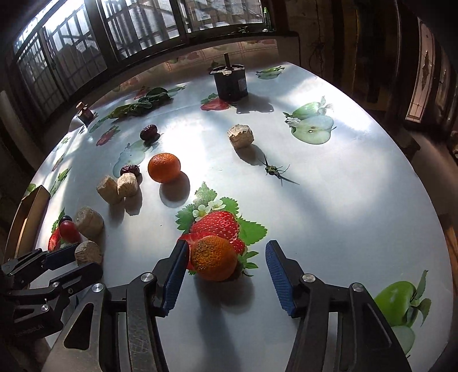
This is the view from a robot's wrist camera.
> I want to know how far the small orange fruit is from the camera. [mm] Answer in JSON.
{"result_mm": 103}
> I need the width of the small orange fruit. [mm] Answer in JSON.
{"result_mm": 31}
